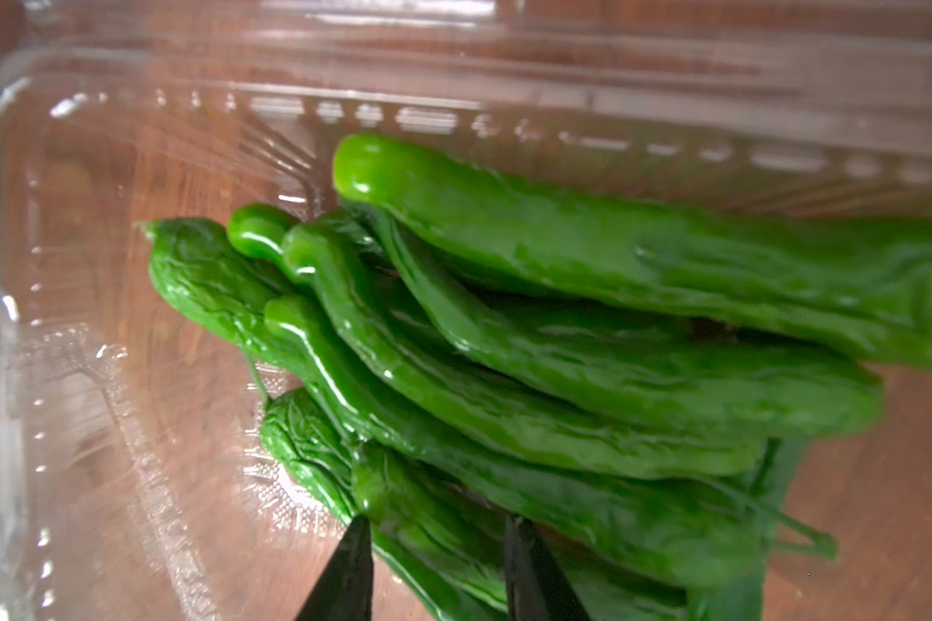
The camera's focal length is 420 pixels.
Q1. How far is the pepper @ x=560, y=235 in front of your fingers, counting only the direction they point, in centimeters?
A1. 1.4 centimeters.

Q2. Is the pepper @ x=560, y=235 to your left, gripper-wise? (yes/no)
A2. No.

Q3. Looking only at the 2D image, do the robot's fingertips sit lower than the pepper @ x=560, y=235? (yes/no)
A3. Yes.

